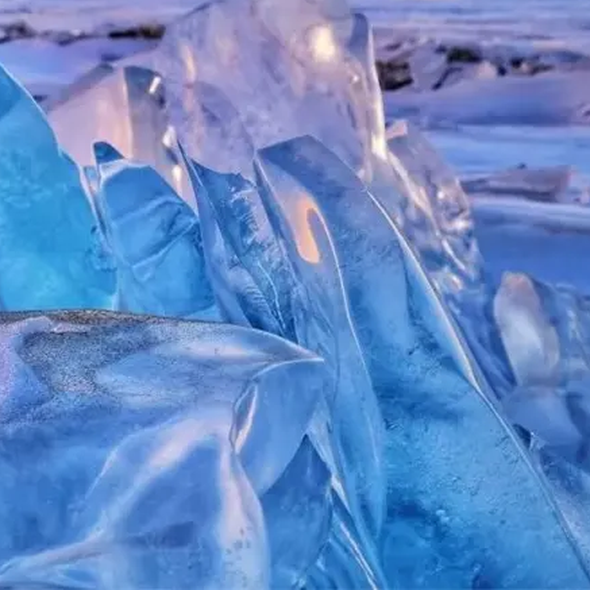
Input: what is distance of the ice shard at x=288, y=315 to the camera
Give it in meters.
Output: 1.56
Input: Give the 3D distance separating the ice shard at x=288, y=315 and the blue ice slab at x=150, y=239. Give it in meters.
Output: 0.30
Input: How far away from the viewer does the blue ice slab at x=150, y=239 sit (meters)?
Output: 1.83
